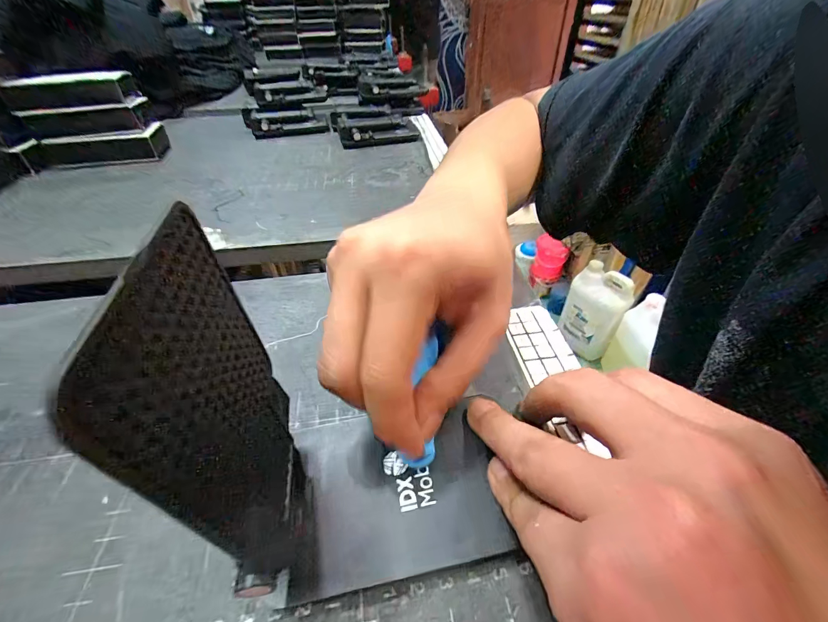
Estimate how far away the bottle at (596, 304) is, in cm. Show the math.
Endpoints: (619, 272), (573, 351)
Physical span ≈ 29.9 cm
Span in pixels = √((619 - 573)² + (351 - 272)²) = 91 px
Focal length ≈ 350 px
Depth = focal length × physical span / span in pixels = 350 × 29.9 / 91 = 115.0 cm
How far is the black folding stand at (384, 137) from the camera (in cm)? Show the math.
Endpoints: (340, 139), (419, 132)
Physical span ≈ 10.9 cm
Span in pixels = √((419 - 340)² + (139 - 132)²) = 79 px
Depth = focal length × physical span / span in pixels = 350 × 10.9 / 79 = 48.3 cm
